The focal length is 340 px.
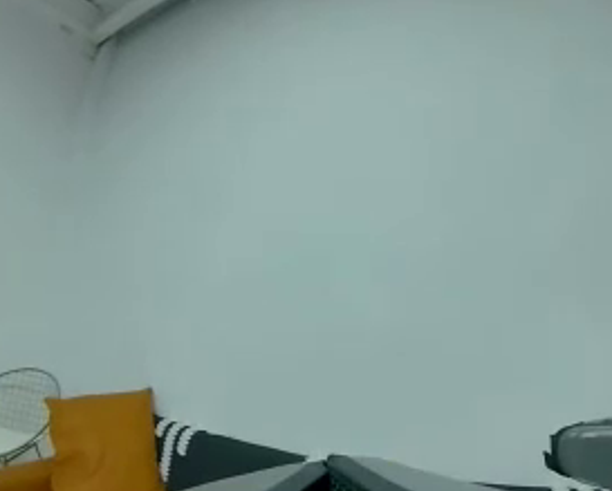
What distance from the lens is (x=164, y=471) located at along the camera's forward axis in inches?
38.43

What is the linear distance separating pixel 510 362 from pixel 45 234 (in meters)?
2.14

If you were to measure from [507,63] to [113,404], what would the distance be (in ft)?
5.58

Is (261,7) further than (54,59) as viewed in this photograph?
No

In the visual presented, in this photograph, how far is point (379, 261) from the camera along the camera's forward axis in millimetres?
918

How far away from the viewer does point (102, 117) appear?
176.2 cm

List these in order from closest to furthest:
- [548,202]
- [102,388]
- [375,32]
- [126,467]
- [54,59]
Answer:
[548,202] < [126,467] < [375,32] < [102,388] < [54,59]

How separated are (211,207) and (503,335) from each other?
1.03 m

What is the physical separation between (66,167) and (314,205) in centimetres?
159.3

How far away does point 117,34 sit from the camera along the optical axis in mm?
1923

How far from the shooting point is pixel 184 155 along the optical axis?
136.5cm

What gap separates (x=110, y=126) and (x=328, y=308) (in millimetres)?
1575

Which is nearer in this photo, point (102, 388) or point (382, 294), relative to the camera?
point (382, 294)

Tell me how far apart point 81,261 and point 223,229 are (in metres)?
0.92

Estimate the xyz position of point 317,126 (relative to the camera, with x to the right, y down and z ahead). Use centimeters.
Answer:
(3.4, -39.8, 111.4)

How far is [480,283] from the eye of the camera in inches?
30.93

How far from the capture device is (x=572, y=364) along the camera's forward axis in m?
0.64

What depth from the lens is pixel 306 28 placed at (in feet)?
4.10

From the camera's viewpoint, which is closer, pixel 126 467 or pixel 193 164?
pixel 126 467

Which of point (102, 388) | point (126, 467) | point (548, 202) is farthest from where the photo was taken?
point (102, 388)

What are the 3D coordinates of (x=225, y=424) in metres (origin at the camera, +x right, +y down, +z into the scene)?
(-0.278, 0.589, 1.019)

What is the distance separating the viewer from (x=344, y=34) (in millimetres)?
1159

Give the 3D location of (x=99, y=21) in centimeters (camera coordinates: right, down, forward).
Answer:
(-131.8, -145.1, 183.9)
